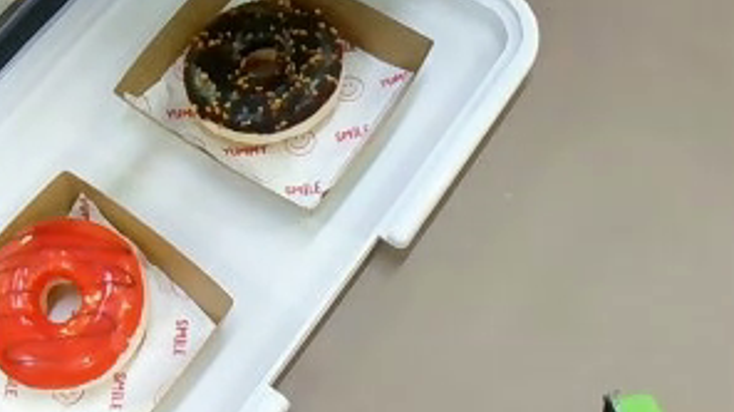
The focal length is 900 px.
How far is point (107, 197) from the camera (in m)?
0.48
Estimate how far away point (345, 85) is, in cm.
53.3
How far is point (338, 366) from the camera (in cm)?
46.7
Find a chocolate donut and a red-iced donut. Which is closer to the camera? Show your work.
Chocolate donut: pixel (261, 70), depth ~ 51.7 cm
Red-iced donut: pixel (50, 356), depth ~ 43.8 cm
Depths: 43.8 < 51.7
Closer: red-iced donut
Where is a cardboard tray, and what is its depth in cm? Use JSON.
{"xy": [55, 197], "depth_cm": 48.4}
